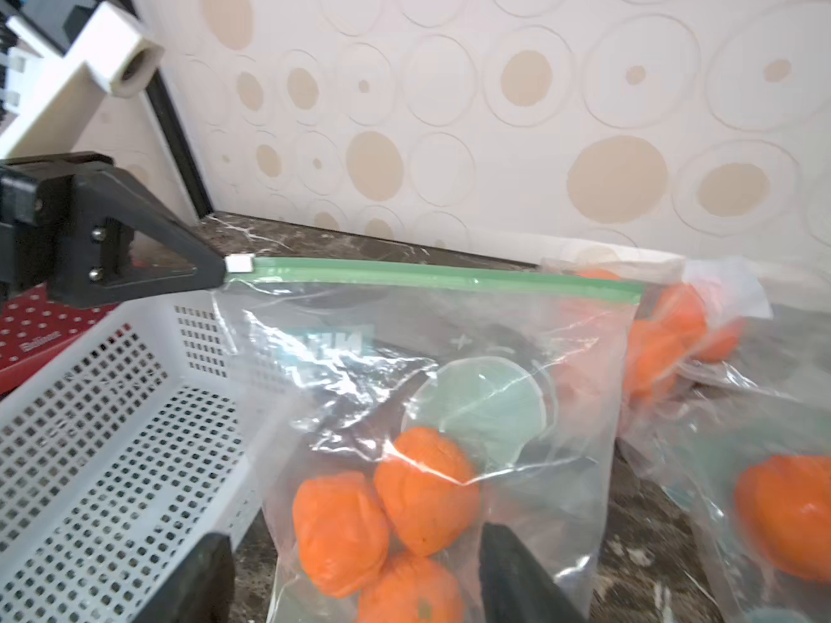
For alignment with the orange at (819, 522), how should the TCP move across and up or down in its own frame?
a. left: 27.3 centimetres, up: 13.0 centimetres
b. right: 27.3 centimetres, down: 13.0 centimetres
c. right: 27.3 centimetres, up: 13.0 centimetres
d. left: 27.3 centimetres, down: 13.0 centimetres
b.
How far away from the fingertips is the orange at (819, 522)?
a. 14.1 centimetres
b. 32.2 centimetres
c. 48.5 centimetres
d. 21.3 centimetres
b.
